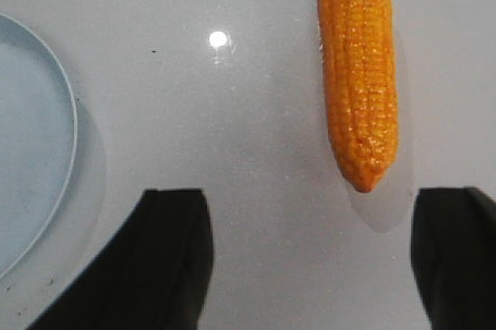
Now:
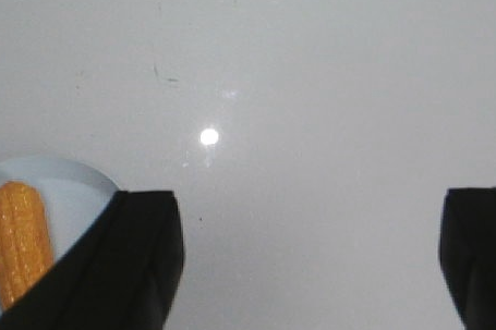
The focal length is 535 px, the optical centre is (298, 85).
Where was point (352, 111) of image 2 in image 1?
out of view
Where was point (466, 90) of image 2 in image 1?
out of view
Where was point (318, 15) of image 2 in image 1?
out of view
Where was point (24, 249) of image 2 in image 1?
out of view
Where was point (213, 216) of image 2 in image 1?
[169, 39]
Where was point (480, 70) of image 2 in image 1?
out of view
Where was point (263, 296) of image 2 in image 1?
[258, 115]
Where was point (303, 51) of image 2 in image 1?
out of view
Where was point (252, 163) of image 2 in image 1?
out of view
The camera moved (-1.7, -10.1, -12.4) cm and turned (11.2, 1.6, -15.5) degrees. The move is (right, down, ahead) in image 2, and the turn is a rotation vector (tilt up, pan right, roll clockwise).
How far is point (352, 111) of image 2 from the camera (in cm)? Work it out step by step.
Same point in image 1: out of view, so can't triangulate
Depth by eye: about 56.1 cm
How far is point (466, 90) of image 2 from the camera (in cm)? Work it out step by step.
Same point in image 1: out of view, so can't triangulate
Depth by eye: about 59.4 cm
